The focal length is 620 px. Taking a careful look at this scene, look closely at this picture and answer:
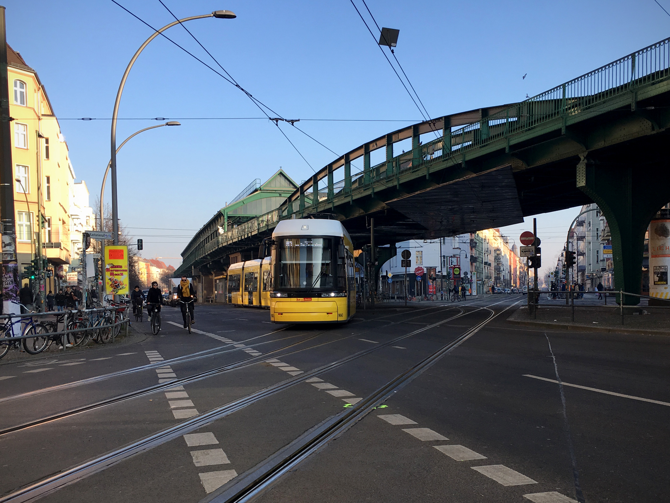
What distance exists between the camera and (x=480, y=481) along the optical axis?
4.35 metres

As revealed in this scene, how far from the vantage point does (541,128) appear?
2147 centimetres

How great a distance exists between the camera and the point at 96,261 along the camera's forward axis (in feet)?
148

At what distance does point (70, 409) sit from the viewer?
712 cm

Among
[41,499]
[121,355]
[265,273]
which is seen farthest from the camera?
[265,273]

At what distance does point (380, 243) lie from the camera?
54065 millimetres

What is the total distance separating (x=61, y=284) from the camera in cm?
5202

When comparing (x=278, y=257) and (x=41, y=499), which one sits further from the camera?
(x=278, y=257)

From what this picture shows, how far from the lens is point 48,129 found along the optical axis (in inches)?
2086

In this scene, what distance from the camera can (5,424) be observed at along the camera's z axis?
639 cm

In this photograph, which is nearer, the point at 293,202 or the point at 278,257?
the point at 278,257

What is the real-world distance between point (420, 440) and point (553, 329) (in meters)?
15.0

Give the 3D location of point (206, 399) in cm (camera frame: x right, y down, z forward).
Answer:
(-158, 181, 755)

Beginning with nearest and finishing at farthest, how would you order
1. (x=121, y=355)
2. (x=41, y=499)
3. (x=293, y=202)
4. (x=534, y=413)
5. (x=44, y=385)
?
(x=41, y=499) → (x=534, y=413) → (x=44, y=385) → (x=121, y=355) → (x=293, y=202)

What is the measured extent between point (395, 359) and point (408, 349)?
190cm

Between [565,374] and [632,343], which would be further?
[632,343]

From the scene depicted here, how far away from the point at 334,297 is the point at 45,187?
136ft

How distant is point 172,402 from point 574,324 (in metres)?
14.4

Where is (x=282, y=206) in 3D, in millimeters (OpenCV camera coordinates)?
(-3878, -3312, 45741)

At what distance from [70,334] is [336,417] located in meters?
11.3

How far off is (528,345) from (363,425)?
9108 millimetres

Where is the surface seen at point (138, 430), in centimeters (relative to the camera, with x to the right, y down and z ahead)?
(-190, 173, 593)

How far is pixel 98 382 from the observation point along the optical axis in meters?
9.18
